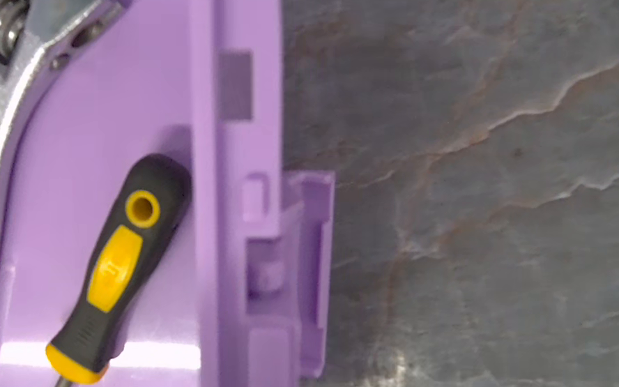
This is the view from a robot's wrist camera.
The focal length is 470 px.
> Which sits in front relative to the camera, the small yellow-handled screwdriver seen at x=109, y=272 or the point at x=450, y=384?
the small yellow-handled screwdriver seen at x=109, y=272
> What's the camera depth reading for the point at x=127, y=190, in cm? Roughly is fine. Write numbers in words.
ten centimetres
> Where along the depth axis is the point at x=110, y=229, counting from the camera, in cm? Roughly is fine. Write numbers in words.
ten centimetres
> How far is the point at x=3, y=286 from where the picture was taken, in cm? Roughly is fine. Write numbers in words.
eleven centimetres
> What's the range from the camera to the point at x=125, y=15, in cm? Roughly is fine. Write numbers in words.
eleven centimetres
